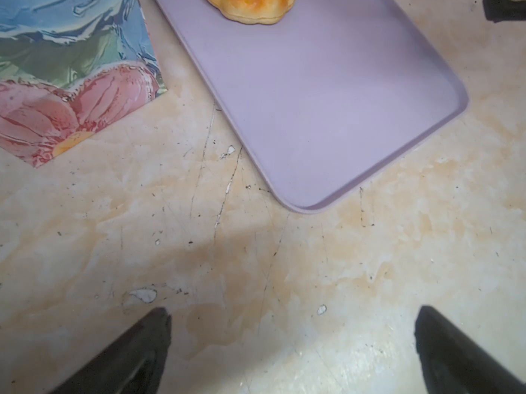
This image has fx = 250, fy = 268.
Input: find the forward offset of the lavender tray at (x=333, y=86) from the fingertips along the gripper's pointing direction
(a) 21.7 centimeters (b) 6.5 centimeters (c) 3.5 centimeters (d) 11.9 centimeters
Output: a
Input: Before approaching the lavender tray, how far must I move horizontally and vertically to be lined up?
(a) 4.7 centimeters to the left, 4.9 centimeters up (b) 4.7 centimeters to the right, 4.9 centimeters down (c) 4.7 centimeters to the left, 4.9 centimeters down (d) 4.7 centimeters to the right, 4.9 centimeters up
Output: d
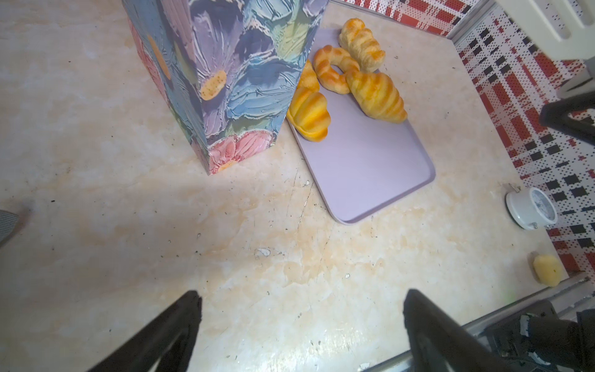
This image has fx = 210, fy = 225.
Input: find the forward offset of the croissant at (x=372, y=88) from the fingertips along the gripper's pointing direction
(a) 35.1 centimeters (b) 67.1 centimeters
Output: a
Input: Before approaching the croissant at (x=372, y=88), how far must I move horizontally and vertically to be lined up?
(a) 13.5 centimeters to the right, 6.2 centimeters down (b) 13.5 centimeters to the left, 6.2 centimeters up (c) 13.5 centimeters to the left, 6.2 centimeters down (d) 13.5 centimeters to the right, 6.2 centimeters up
Output: d
